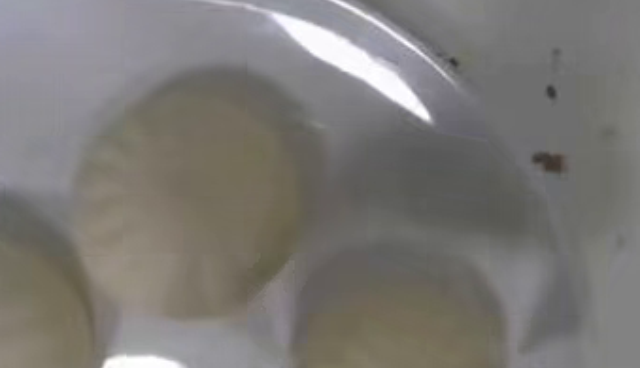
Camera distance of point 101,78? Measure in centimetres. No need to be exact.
roughly 24 cm

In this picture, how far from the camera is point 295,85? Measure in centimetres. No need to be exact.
roughly 24 cm

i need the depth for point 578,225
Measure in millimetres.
roughly 257 mm

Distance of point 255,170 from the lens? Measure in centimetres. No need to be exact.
roughly 23 cm

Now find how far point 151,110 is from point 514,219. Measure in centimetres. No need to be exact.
roughly 15 cm

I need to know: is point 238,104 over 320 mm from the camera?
no

